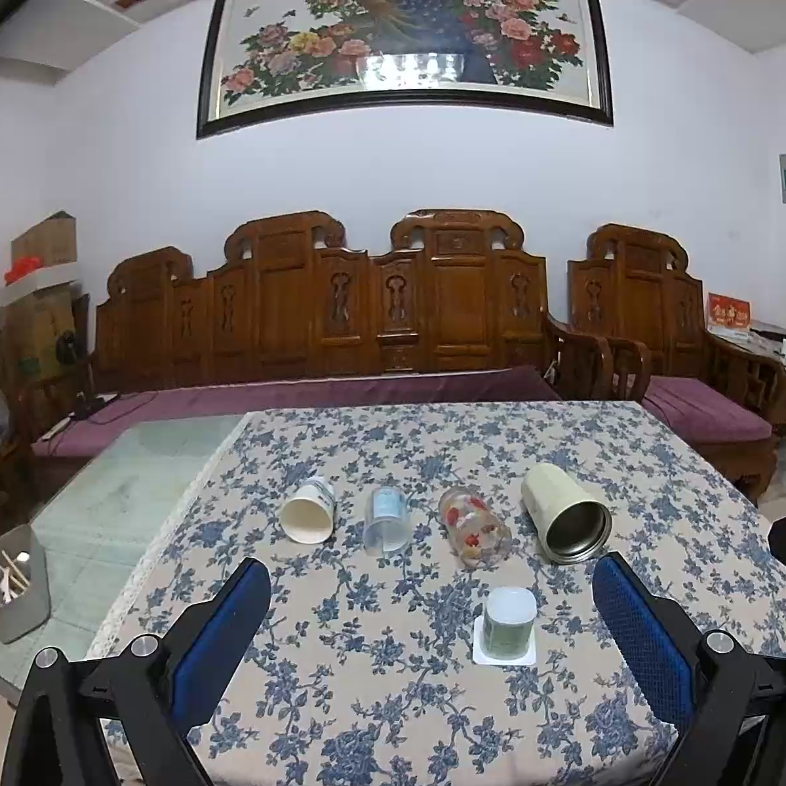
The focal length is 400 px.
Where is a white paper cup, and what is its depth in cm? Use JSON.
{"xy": [307, 516], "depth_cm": 49.8}
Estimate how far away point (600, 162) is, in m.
1.312
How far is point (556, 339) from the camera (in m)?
1.387
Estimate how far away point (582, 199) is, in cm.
138.9
